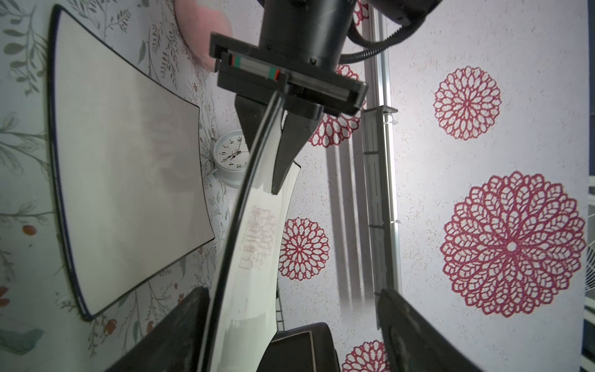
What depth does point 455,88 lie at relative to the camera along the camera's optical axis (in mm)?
530

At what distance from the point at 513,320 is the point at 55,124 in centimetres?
99.0

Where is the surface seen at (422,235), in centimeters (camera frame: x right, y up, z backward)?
(34.9, -14.0, -56.9)

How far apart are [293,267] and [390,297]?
0.54 m

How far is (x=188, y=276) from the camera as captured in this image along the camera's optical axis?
31.8 cm

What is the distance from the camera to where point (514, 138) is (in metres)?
0.54

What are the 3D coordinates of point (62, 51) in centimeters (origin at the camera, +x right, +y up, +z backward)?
(-17.5, 9.1, -15.5)

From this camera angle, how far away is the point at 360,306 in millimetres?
599

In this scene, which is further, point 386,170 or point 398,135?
point 398,135

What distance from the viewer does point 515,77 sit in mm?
524

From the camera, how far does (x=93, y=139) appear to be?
0.600 ft

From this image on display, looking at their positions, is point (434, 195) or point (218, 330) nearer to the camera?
point (218, 330)

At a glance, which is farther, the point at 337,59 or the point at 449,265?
the point at 449,265

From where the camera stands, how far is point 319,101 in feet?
0.47

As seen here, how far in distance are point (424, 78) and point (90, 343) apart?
71.4 cm

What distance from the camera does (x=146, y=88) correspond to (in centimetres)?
24.9

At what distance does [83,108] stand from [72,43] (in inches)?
1.81
